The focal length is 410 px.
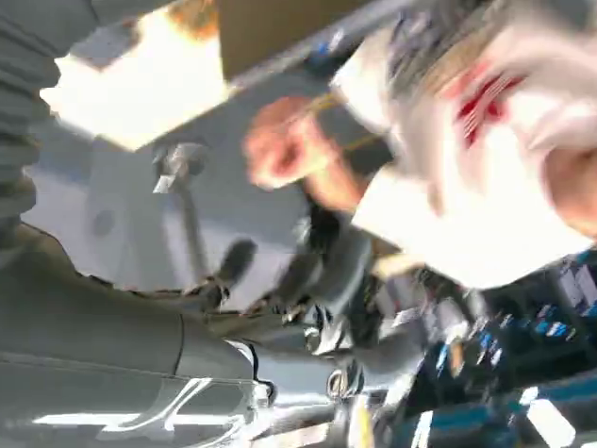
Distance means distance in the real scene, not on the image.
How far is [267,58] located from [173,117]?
1.456ft

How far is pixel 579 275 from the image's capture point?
497.9 centimetres

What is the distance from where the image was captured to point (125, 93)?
0.521 metres

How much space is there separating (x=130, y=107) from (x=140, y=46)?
11.0 centimetres

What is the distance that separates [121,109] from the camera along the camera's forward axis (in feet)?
1.788

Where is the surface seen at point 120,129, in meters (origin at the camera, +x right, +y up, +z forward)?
(-0.251, 0.133, 0.582)

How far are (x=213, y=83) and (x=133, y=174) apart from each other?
1.073m

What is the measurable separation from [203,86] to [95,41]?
150 millimetres

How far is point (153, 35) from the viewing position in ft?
1.469

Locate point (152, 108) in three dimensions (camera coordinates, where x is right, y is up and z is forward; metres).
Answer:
(-0.198, 0.156, 0.559)

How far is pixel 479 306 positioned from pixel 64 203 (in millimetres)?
3531

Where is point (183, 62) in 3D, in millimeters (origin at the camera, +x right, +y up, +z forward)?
(-139, 195, 498)

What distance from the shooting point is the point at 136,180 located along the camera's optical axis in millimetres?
1506

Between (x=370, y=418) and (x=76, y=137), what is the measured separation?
1724 millimetres

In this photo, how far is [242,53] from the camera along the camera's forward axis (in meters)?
0.192

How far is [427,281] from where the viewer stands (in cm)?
413.8

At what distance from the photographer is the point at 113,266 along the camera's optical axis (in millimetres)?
1380

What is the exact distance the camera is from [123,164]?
1490mm
